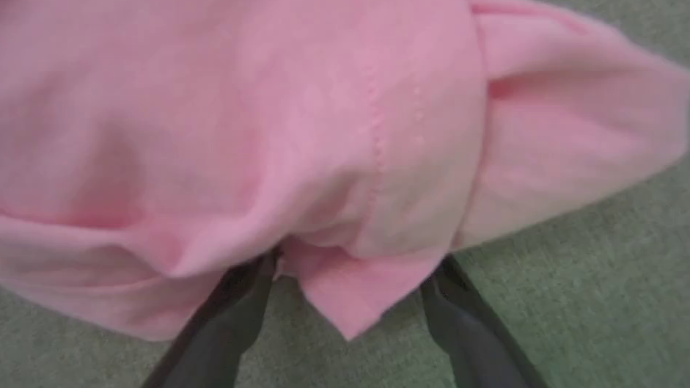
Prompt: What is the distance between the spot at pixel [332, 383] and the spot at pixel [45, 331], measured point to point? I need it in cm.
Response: 8.4 cm.

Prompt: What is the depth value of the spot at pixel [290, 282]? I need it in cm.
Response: 10.2 cm.

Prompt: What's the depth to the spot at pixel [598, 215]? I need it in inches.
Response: 4.2 in.

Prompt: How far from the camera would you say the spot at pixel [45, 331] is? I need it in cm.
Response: 10.2 cm.

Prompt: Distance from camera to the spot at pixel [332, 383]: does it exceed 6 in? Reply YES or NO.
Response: NO.

